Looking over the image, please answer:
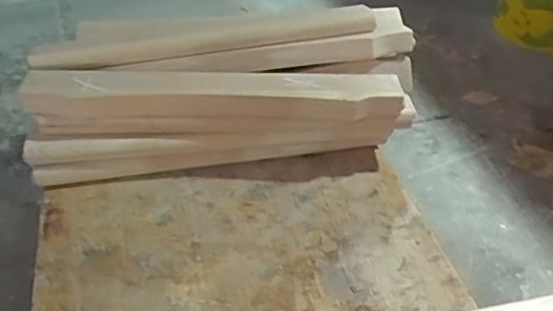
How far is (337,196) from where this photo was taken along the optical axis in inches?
29.51

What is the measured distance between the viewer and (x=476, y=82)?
1.225m

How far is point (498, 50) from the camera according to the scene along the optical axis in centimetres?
136.5

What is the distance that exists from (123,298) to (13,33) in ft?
2.894

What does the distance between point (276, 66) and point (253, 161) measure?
13.9 centimetres

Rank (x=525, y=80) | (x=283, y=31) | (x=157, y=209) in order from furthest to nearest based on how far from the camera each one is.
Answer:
(x=525, y=80) → (x=283, y=31) → (x=157, y=209)

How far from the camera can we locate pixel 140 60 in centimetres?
77.2

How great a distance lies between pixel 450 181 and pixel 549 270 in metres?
0.211

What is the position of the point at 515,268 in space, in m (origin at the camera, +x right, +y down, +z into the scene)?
(0.348, 0.164, 0.823)

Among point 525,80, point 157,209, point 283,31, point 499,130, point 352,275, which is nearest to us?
point 352,275

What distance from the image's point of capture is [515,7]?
51.69 inches

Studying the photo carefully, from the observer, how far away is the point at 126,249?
66.3 centimetres

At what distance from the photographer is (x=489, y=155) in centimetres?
101.6

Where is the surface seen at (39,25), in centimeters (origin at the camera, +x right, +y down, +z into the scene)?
(-54.8, -30.2, 130.8)

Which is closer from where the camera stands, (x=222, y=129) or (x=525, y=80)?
(x=222, y=129)

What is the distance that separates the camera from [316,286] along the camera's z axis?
636 millimetres

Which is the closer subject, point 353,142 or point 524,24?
point 353,142

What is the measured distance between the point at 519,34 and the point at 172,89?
993 millimetres

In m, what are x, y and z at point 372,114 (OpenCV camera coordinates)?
(0.125, -0.053, 0.735)

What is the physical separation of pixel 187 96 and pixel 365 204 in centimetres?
26.8

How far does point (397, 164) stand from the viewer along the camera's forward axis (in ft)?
3.261

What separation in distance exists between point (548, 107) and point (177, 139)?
809 millimetres

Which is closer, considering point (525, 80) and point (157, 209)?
point (157, 209)
